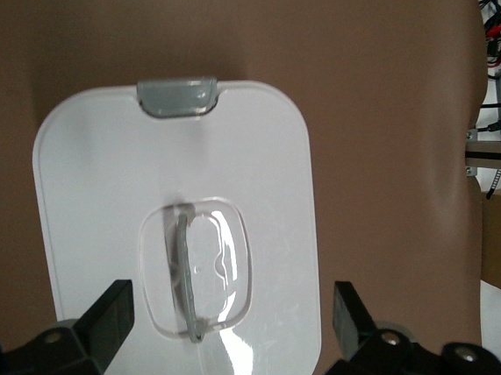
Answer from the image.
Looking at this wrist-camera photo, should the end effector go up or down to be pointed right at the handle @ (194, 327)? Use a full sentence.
Judging by the wrist camera, the tool tip reaches alignment with the handle by moving down.
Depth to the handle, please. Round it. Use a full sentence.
In this image, the depth of the handle is roughly 0.30m.
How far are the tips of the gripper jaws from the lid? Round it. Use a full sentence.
The Euclidean distance from the gripper fingertips to the lid is 0.14m.
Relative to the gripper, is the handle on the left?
yep
